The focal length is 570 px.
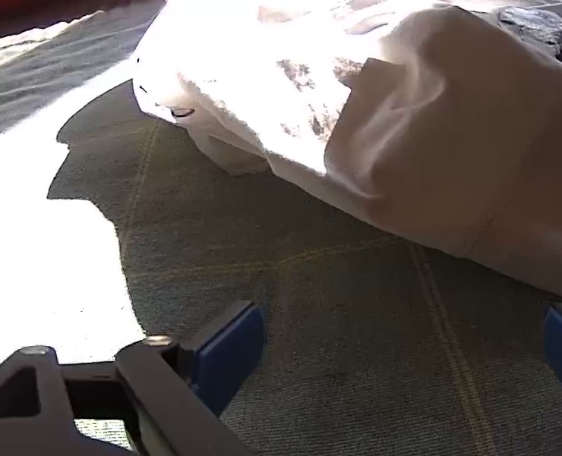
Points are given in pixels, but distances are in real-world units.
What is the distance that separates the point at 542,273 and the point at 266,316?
0.129m

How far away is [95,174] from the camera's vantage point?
0.376 metres

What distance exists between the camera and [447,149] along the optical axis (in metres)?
0.251

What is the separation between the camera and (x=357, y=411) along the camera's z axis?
221 millimetres

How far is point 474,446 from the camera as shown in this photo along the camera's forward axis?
0.655 ft

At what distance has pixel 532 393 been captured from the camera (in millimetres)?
211

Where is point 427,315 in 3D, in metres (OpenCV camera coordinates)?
(0.065, 0.040, 0.249)

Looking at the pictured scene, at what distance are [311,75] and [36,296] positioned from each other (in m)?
0.196

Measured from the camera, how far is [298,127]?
280 mm

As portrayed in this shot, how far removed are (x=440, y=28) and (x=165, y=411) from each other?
0.236m

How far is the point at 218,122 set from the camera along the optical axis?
1.060 feet

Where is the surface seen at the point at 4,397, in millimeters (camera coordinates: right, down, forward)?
(-50, 30, 88)

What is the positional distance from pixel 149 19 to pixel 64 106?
0.198 metres

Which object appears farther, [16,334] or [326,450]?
[16,334]

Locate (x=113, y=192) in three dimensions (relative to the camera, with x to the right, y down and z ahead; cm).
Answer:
(-11.0, -2.1, 35.8)

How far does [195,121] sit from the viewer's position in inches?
13.24

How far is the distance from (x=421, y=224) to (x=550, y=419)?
4.09 inches

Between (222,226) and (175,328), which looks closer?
(175,328)

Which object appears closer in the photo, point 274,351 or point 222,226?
point 274,351

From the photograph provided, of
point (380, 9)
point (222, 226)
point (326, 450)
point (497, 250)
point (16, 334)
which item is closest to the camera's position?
point (326, 450)

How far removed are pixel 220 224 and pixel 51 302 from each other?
0.106 metres

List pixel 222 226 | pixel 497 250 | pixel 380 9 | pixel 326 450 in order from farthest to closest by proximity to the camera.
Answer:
pixel 380 9, pixel 222 226, pixel 497 250, pixel 326 450

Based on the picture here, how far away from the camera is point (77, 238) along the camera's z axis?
1.076 ft
